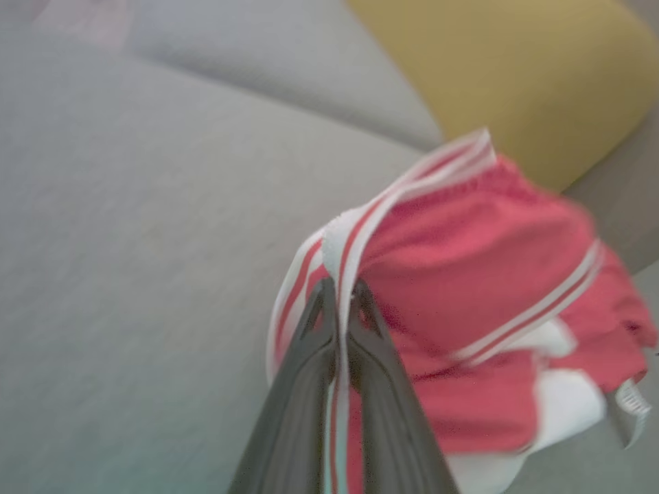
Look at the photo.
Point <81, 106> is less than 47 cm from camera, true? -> Yes
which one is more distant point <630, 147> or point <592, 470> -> Point <630, 147>
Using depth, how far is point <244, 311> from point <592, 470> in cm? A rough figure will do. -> About 31 cm
